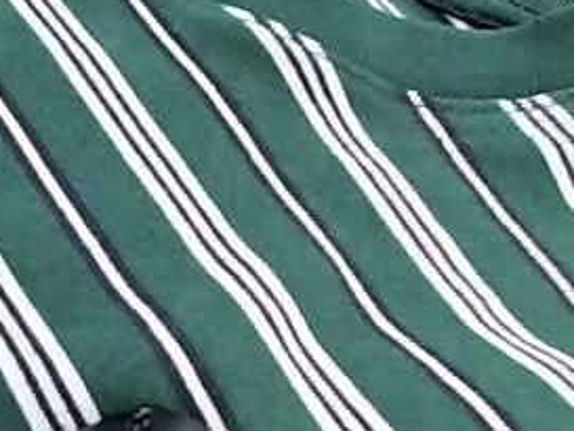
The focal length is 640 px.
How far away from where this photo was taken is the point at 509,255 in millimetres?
145

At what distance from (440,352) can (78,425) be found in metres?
0.067

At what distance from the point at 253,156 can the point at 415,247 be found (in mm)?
37

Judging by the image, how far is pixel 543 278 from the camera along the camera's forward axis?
144 mm

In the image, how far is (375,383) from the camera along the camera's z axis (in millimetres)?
110

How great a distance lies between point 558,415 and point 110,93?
0.334 feet

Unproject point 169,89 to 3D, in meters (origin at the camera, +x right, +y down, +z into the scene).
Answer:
(-0.024, -0.025, 0.136)

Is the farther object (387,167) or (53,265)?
(387,167)

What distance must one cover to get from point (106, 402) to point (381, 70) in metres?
0.100

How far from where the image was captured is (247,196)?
0.128 metres

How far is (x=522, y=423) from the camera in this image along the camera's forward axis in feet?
0.373

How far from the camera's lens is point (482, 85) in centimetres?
16.4

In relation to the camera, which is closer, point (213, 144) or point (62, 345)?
point (62, 345)

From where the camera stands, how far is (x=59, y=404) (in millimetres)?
91

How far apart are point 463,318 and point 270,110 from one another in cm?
5.8

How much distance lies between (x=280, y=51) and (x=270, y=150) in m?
0.027

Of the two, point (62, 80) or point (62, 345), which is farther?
point (62, 80)

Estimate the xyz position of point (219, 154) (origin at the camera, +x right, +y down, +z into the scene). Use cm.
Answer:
(-1.4, -1.2, 13.1)

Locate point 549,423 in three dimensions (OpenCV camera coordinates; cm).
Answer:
(4.5, 3.6, 11.6)

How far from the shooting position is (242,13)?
155 mm

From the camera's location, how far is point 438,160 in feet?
0.503
